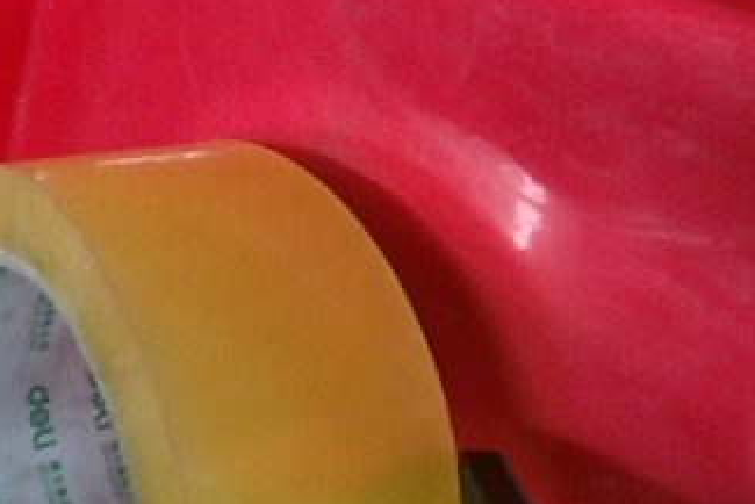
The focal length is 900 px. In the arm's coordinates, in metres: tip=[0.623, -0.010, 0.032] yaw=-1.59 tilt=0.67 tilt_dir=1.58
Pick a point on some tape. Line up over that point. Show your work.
Tape: pixel (184, 430)
Going straight down, the gripper lands at: (302, 409)
Error right in the picture ≈ 0.030 m (measured in the arm's xy plane; from this camera angle, the point appears left of the landing spot)
Error up in the picture ≈ 0.030 m (measured in the arm's xy plane; from this camera angle, the point appears below the landing spot)
Picture right, in the arm's axes = (cos(yaw), sin(yaw)) = (cos(-1.59), sin(-1.59)) = (-0.019, -1.000)
Picture up, in the arm's axes = (-sin(yaw), cos(yaw)) = (1.000, -0.019)
Move = error right × picture right + error up × picture up = 0.030 × (-0.019, -1.000) + 0.030 × (1.000, -0.019) = (0.029, -0.031) m
New position = tip + move = (0.623, -0.010) + (0.029, -0.031) = (0.652, -0.041) m
Length of the move = √(0.029² + (-0.031)²) = 0.042 m
Already lined up (within 0.02 m)? 0.042 ≥ 0.02, so no
